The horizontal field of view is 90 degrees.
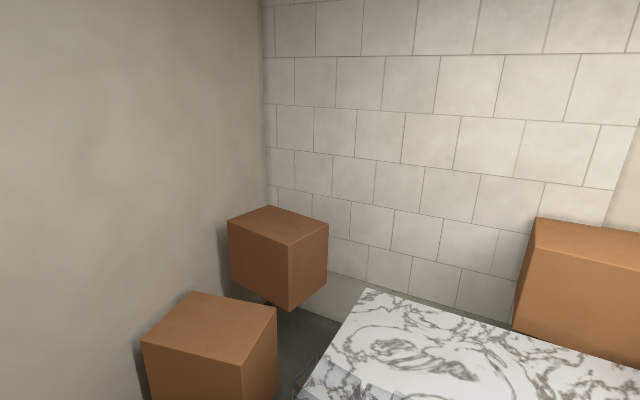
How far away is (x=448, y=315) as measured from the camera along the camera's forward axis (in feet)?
5.067

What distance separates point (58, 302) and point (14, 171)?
0.554 m

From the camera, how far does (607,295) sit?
4.234 feet

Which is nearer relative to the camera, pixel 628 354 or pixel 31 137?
pixel 31 137

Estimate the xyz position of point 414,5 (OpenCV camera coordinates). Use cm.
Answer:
(49.5, -101.9, 167.9)

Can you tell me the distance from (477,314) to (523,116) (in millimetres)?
1209

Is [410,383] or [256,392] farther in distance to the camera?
[256,392]

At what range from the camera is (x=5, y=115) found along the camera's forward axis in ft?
3.492

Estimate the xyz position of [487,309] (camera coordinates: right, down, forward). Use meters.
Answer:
(1.033, 0.675, 1.976)

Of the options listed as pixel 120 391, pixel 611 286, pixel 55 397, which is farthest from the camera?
pixel 120 391

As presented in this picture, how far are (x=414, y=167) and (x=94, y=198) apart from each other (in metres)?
1.637

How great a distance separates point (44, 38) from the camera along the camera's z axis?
1.120 m

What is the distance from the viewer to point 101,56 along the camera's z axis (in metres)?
1.291

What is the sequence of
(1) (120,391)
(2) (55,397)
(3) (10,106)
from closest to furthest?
(3) (10,106), (2) (55,397), (1) (120,391)

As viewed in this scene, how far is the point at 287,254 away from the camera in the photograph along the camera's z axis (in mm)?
1647

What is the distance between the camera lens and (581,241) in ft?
4.709

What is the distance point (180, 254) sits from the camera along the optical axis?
1.836 m

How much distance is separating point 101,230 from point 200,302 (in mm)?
678

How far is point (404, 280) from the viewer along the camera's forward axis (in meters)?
2.177

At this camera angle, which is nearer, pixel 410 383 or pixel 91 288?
pixel 410 383

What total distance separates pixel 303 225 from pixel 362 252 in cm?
60.9

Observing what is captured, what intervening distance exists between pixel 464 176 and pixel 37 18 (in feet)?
6.500

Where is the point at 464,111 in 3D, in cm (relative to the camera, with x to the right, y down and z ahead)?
(77.4, -47.4, 171.7)
